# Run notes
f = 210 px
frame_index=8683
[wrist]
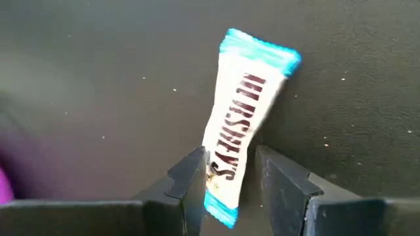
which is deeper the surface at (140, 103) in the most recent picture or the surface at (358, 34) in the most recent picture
The surface at (140, 103) in the most recent picture.
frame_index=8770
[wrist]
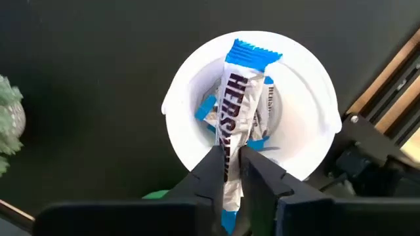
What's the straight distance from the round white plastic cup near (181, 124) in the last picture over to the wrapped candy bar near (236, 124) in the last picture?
Approximately 11.4 cm.
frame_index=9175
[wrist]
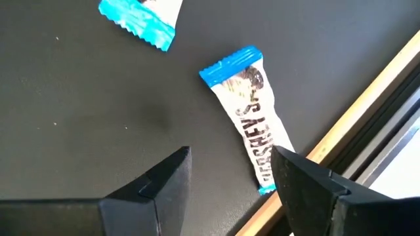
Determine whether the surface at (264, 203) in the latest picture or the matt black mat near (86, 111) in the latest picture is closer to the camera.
The matt black mat near (86, 111) in the latest picture.
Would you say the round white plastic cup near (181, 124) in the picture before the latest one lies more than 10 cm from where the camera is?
Yes.
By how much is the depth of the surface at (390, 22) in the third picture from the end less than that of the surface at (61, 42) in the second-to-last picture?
20.2 cm.
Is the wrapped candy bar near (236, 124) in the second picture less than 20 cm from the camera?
Yes.
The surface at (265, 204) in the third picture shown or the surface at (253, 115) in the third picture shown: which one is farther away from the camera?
The surface at (265, 204) in the third picture shown.
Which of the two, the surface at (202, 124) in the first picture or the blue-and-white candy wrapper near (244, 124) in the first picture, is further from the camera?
The surface at (202, 124) in the first picture.
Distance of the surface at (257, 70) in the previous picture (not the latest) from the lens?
Approximately 8.7 cm.
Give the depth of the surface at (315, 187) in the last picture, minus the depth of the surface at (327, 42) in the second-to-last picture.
-22.2 cm.
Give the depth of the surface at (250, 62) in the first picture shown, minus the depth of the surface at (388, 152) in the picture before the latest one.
-20.7 cm.
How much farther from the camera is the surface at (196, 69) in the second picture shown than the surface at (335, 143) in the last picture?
4.5 cm.
